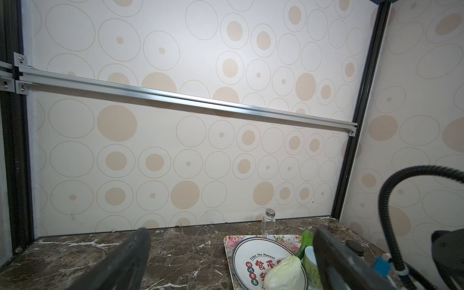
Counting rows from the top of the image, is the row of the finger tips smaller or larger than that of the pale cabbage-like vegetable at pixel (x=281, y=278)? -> Smaller
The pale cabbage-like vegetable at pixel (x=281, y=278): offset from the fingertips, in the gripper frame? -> 11.8 cm right / 33.9 cm down / 14.1 cm forward
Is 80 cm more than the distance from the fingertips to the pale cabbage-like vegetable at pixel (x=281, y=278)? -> Yes
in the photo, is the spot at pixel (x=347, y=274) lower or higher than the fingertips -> Lower
